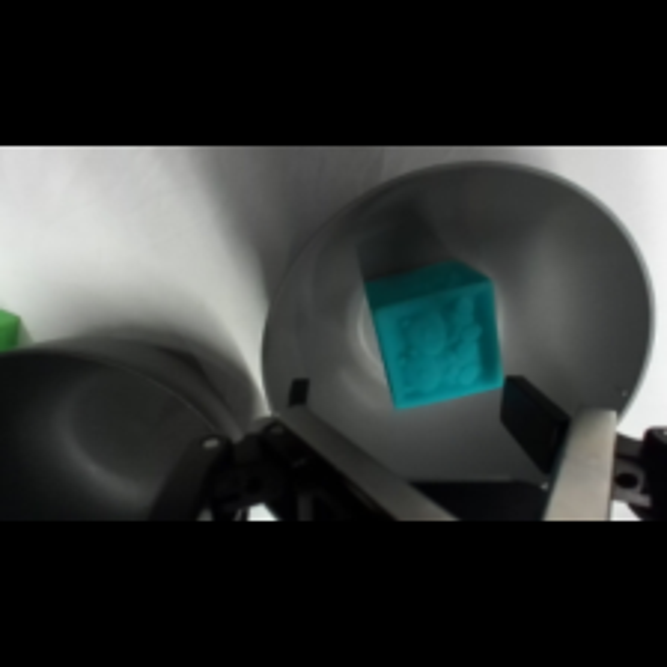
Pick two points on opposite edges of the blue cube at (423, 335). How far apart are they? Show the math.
True span ≈ 5.7 cm
Endpoints: (378, 346), (497, 319)
Apparent span = sqrt((497 - 378)^2 + (346 - 319)^2) = 122 px
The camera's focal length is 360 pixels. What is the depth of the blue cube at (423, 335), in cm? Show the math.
Distance from the camera = focal length * true span / apparent span = 360 * 5.7 / 122 = 16.8 cm
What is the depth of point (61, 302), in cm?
21.8
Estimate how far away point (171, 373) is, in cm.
18.7
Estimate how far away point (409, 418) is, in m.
0.231
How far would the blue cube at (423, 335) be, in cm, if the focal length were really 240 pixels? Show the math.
Distance from the camera = focal length * true span / apparent span = 240 * 5.7 / 122 = 11.2 cm
